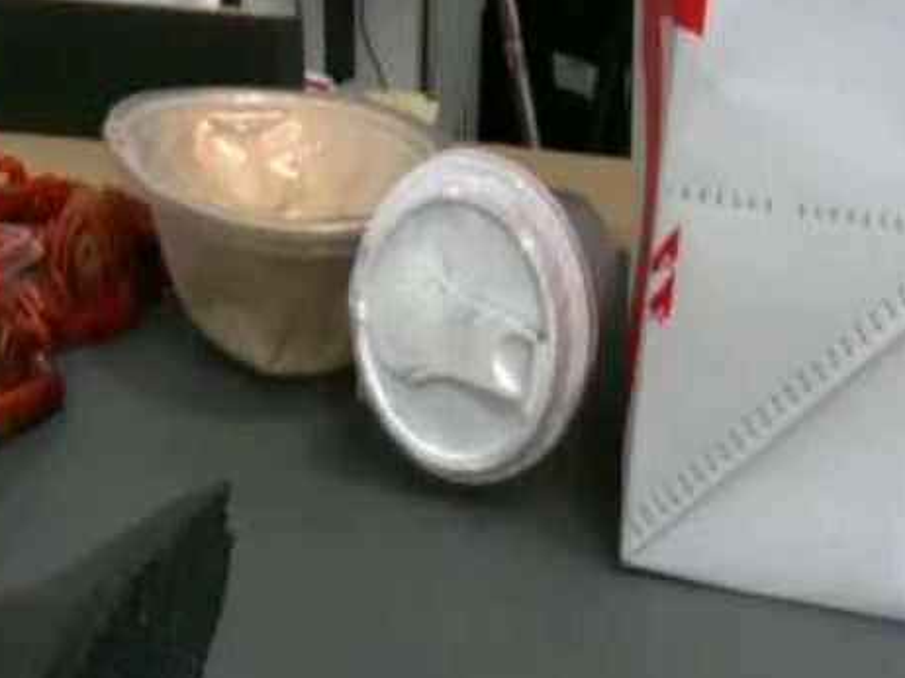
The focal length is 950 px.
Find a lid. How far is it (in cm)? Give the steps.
Pixel: (469, 296)
Endpoints: (354, 328), (595, 301)
Span in the image = √((595 − 354)² + (328 − 301)²) = 243 px
Physical span ≈ 8.4 cm
Depth = focal length × physical span / span in the image = 950 × 8.4 / 243 = 32.8 cm
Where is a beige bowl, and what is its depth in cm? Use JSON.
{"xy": [285, 228], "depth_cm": 34.4}
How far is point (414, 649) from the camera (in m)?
0.280
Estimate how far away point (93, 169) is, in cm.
68.1
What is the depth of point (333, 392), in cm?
40.8
